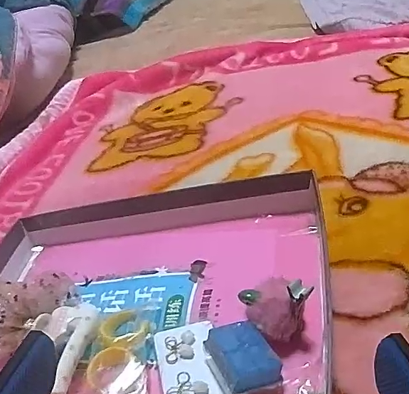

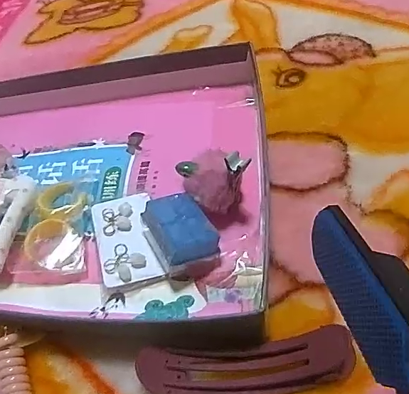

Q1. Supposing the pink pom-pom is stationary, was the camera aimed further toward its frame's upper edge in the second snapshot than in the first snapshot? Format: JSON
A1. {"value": "no"}

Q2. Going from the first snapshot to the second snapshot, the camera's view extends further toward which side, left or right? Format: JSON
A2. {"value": "right"}

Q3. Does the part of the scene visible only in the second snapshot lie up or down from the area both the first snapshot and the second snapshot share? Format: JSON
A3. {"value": "down"}

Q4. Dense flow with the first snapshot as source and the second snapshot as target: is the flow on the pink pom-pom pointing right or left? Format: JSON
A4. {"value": "left"}

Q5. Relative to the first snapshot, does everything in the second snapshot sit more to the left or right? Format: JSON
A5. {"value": "left"}

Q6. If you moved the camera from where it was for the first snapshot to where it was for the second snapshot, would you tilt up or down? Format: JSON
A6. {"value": "down"}

